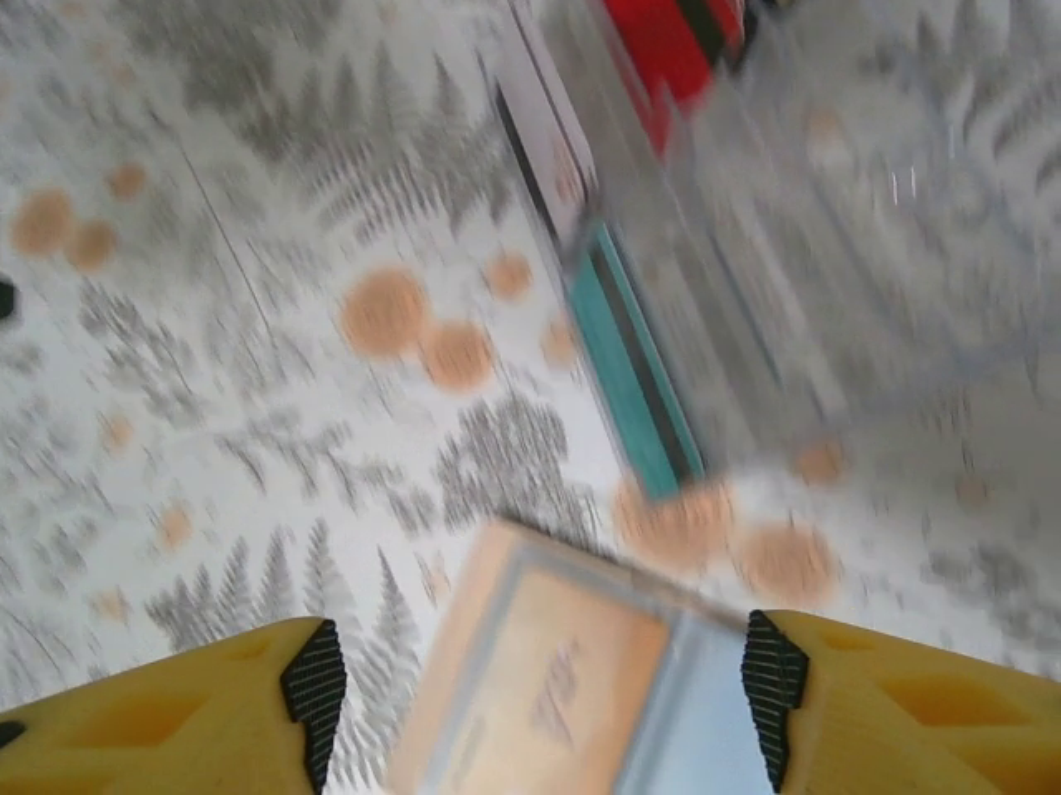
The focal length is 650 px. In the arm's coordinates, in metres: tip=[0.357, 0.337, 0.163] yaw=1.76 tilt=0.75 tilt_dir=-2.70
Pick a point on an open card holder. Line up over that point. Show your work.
Open card holder: at (690, 721)
Where the gripper would land: (633, 610)
Error right in the picture ≈ 0.017 m
Error up in the picture ≈ -0.034 m
Picture right, in the arm's axes = (cos(yaw), sin(yaw)) = (cos(1.76), sin(1.76)) = (-0.188, 0.982)
Picture up, in the arm's axes = (-sin(yaw), cos(yaw)) = (-0.982, -0.188)
Move = error right · picture right + error up · picture up = 0.017 · (-0.188, 0.982) + (-0.034) · (-0.982, -0.188) = (0.030, 0.023) m
Goal = tip + move = (0.357, 0.337) + (0.030, 0.023) = (0.387, 0.360) m
Distance to move = √(0.030² + 0.023²) = 0.038 m
Lined up to begin with (within 0.02 m)? 0.038 ≥ 0.02, so no
